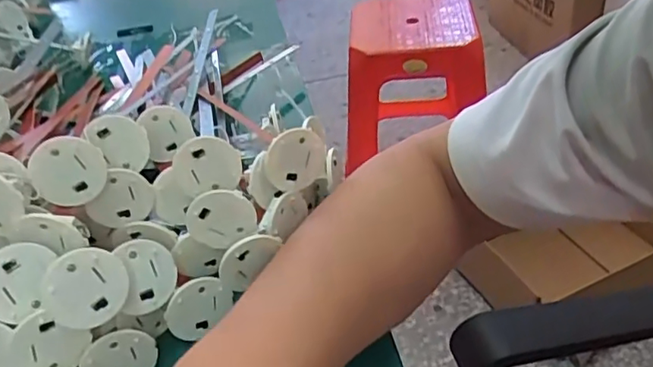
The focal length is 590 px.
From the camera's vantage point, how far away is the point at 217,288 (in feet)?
1.091

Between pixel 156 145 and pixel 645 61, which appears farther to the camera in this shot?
pixel 156 145

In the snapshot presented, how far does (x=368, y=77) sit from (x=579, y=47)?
84.3cm

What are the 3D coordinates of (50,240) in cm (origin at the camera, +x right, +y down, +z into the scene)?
(-14.1, 2.9, 30.1)

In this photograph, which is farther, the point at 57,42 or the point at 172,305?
the point at 57,42

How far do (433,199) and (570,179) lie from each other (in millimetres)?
70

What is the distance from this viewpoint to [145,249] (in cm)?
31.3

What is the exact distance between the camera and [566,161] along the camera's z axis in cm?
29.0

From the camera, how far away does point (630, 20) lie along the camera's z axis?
267 millimetres

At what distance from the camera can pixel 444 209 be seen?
1.075ft

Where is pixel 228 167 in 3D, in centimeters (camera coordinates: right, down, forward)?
(-5.7, -0.9, 34.5)

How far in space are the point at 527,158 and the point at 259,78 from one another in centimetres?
29.6

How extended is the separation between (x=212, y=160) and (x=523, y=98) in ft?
0.578

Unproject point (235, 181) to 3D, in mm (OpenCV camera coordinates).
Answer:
(-54, -1, 349)

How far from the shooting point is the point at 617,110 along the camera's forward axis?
270 mm

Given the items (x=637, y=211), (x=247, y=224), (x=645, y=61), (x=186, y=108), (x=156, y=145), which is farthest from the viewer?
(x=186, y=108)

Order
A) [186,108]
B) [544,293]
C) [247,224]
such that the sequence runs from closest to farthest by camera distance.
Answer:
[247,224]
[186,108]
[544,293]

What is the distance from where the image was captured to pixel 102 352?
0.990 ft

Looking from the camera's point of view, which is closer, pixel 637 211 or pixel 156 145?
pixel 637 211

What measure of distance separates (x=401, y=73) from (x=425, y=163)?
2.765 ft

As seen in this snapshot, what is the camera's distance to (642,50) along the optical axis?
253 millimetres

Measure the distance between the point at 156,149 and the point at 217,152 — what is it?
0.080 m

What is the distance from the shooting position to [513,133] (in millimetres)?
307
